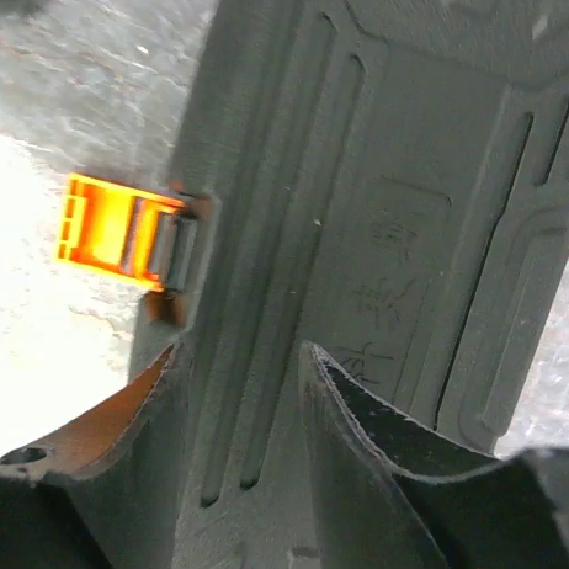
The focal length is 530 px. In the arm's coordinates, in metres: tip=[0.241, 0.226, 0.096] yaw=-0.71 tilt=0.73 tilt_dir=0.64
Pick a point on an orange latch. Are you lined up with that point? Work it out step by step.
Orange latch: pixel (118, 217)
Spot straight below the gripper: (233, 336)
Offset right in the picture ≈ -0.036 m
Offset up in the picture ≈ 0.036 m
Picture right, in the arm's axes = (cos(yaw), sin(yaw)) = (cos(-0.71), sin(-0.71)) = (0.758, -0.652)
Picture up, in the arm's axes = (-sin(yaw), cos(yaw)) = (0.652, 0.758)
Move = offset right * picture right + offset up * picture up = -0.036 * (0.758, -0.652) + 0.036 * (0.652, 0.758) = (-0.004, 0.051) m
New position = tip + move = (0.241, 0.226) + (-0.004, 0.051) = (0.237, 0.277) m
Distance to move = sqrt((-0.004)^2 + 0.051^2) = 0.051 m
Lined up (within 0.02 m)? 0.051 >= 0.02, so no
